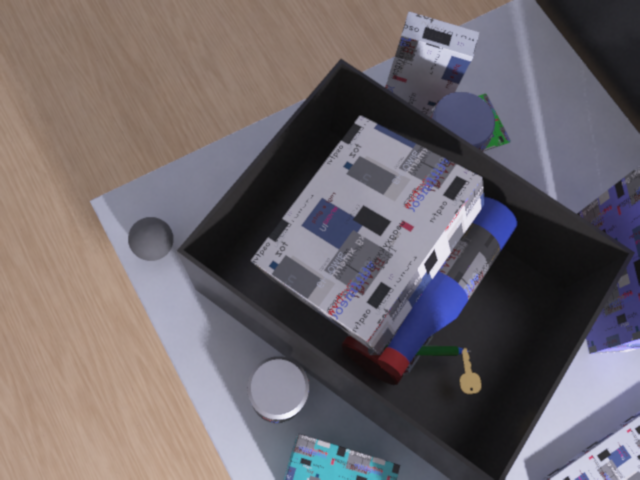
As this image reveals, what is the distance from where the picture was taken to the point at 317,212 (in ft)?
2.257

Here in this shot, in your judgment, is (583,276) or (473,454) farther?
(583,276)

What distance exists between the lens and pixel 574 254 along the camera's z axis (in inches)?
30.25

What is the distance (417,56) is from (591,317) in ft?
1.227

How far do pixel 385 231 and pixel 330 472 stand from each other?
26.9cm

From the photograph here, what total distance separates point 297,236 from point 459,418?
1.054ft

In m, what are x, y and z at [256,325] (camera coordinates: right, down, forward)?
(-0.074, 0.100, 0.738)

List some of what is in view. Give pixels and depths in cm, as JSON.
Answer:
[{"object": "ball", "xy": [150, 238], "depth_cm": 78.2}, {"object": "bottle", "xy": [451, 284], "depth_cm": 69.0}]

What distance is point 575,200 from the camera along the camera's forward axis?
35.50 inches

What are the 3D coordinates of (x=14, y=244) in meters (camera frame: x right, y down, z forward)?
(-0.828, 0.012, 1.711)

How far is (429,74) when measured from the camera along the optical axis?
819mm

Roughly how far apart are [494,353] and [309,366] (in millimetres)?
253

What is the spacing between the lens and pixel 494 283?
85.1cm

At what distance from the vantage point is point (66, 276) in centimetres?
169.4

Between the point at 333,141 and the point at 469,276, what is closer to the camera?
the point at 469,276

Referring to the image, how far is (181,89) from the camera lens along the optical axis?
189.5cm

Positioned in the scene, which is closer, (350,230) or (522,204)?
(350,230)

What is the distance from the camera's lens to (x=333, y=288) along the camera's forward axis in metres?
0.650
